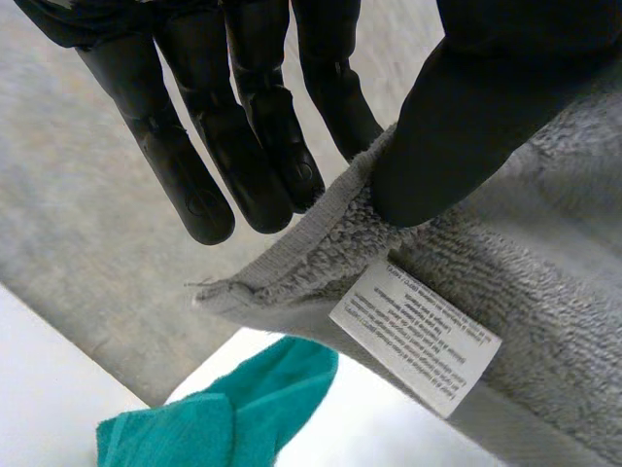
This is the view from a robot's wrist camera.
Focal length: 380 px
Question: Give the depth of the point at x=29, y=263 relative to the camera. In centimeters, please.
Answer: 55cm.

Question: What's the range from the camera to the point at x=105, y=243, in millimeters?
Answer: 573mm.

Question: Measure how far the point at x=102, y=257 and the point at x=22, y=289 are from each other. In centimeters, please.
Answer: 11cm.

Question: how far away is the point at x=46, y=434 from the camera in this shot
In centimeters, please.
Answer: 42cm.

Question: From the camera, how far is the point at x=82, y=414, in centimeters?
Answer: 48cm.

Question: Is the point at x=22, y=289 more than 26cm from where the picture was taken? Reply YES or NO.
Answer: YES.

